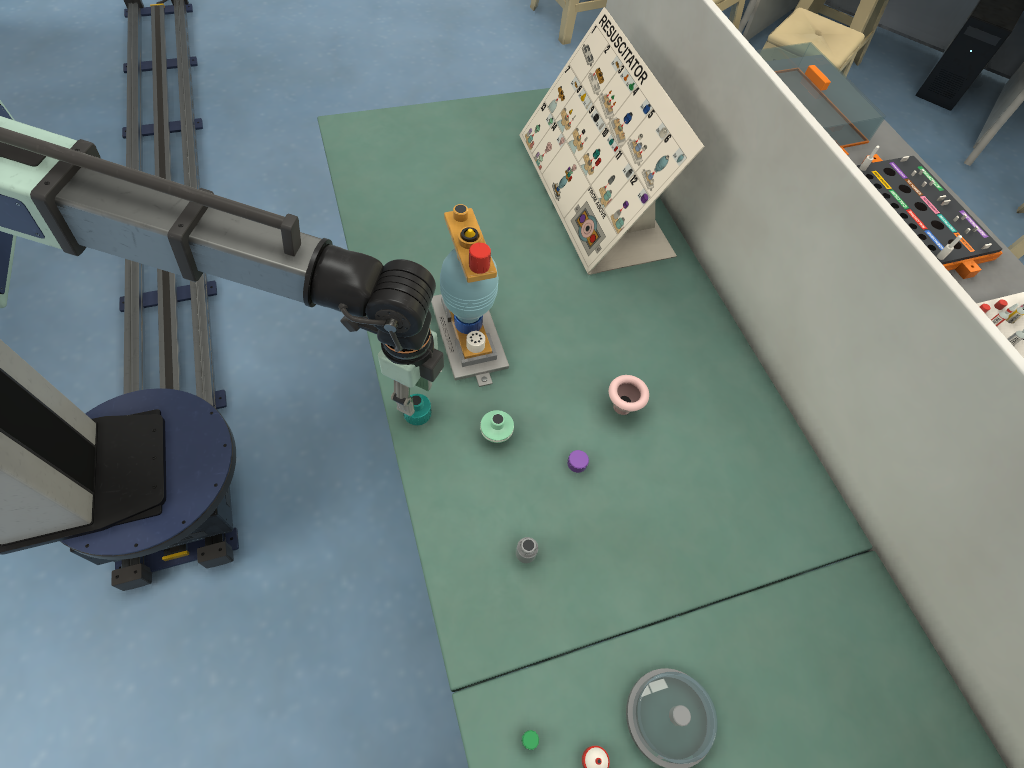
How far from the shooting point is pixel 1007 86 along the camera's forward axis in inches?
115.71

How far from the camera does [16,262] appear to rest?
2034 mm

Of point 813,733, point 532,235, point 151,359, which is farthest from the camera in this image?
point 151,359

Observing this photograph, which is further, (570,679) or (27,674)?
(27,674)

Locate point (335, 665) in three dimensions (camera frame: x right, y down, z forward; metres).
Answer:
(-0.433, 0.691, 1.473)

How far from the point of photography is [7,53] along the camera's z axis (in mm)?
2611

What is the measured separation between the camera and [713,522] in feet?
2.992

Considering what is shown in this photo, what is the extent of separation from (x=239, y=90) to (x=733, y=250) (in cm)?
241.4

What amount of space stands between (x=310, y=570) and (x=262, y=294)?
970 millimetres

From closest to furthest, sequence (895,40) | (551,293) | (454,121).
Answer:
(551,293) → (454,121) → (895,40)

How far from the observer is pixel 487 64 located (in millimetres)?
2825

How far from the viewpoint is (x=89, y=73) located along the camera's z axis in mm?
2580

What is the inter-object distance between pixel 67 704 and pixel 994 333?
74.95 inches

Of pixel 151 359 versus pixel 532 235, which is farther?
pixel 151 359

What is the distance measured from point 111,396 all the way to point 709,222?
5.731 feet

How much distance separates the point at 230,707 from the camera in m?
1.412

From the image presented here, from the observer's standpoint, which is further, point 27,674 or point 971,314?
point 27,674

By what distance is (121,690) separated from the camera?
141.4cm

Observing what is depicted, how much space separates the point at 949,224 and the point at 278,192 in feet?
6.964

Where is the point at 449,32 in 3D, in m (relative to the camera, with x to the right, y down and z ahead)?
(-0.306, -1.723, 2.941)

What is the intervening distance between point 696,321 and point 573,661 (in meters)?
0.634

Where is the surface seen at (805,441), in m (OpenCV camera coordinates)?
(0.487, 0.095, 0.997)

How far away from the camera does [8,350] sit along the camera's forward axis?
3.900 feet
